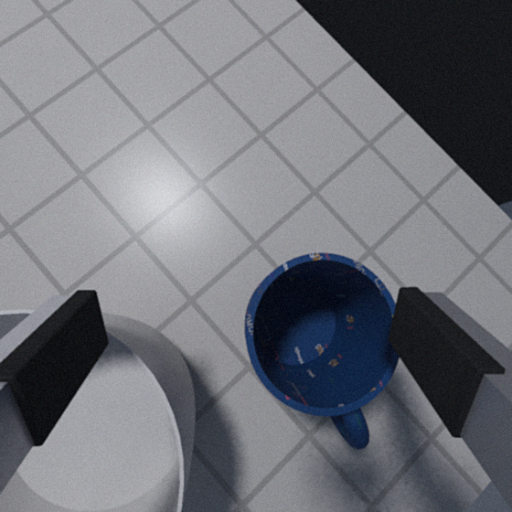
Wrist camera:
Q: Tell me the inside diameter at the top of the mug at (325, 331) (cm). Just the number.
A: 6.5
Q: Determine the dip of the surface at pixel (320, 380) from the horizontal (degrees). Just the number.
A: 88
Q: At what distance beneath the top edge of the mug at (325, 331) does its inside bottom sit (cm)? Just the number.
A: 7.3
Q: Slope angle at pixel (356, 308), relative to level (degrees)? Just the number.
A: 88
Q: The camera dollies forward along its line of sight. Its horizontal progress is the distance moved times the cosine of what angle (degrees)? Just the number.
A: 81
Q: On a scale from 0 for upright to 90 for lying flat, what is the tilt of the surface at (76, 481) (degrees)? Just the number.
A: 90
